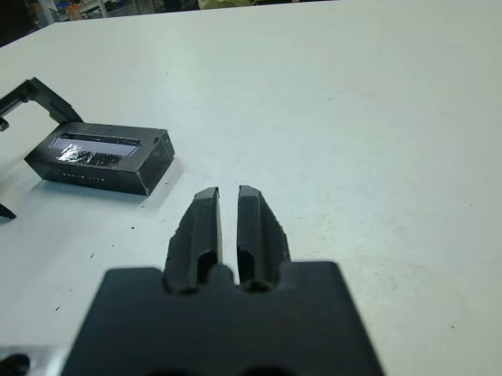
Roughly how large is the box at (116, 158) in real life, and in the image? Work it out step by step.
Actual span ≈ 12.3 cm
Edge pixels: (30, 151), (170, 163)
Span in pixels = √((170 − 30)² + (163 − 151)²) = 141 px
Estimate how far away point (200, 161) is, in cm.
23.3
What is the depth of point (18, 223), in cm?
21.0
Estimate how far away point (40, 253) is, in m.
0.185
